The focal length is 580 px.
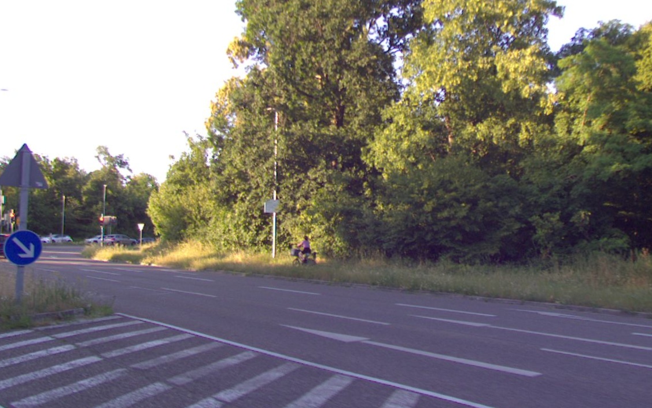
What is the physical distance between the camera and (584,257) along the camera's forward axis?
25.1 metres

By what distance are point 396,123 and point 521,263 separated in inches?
479

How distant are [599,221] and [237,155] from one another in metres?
20.9

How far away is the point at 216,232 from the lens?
4201 cm

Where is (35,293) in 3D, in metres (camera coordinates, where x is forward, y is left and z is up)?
(11.56, 5.64, -1.70)

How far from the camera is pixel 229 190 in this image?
1397 inches

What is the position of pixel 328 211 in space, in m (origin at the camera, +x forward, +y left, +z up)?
(28.96, -0.16, -0.36)

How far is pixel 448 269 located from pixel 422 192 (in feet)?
11.8

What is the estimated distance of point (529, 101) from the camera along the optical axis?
29.3 m

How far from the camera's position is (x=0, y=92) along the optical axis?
5563 centimetres

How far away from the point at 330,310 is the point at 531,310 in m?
5.65

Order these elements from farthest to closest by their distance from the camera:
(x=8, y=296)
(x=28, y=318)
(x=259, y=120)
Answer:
(x=259, y=120)
(x=8, y=296)
(x=28, y=318)

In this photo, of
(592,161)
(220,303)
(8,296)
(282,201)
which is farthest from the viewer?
(282,201)

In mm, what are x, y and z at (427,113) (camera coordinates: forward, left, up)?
(30605, -5441, 4655)

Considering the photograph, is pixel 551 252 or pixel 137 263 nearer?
pixel 551 252

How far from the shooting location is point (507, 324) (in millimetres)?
11671

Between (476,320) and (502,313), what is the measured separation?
2.04 metres

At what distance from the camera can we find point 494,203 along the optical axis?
26320 millimetres

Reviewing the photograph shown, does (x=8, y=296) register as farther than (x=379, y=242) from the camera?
No

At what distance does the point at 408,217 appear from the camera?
26.5m

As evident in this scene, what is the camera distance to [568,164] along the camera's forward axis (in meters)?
28.6

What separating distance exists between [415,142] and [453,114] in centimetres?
329
